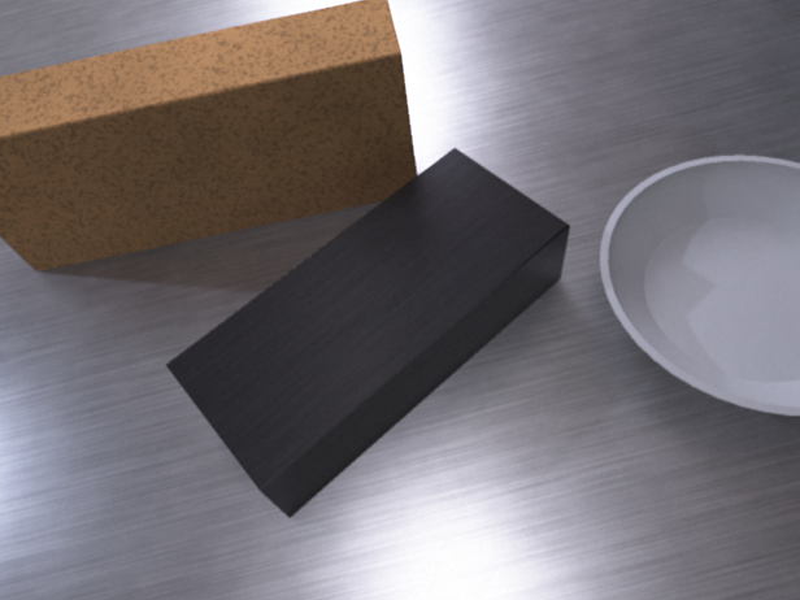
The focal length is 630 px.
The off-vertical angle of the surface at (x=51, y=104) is 90 deg.
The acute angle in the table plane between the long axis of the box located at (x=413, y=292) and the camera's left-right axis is 42 deg.
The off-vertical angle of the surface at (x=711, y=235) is 90 deg.
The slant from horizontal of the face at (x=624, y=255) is 43 deg.
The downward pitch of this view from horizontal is 57 deg.
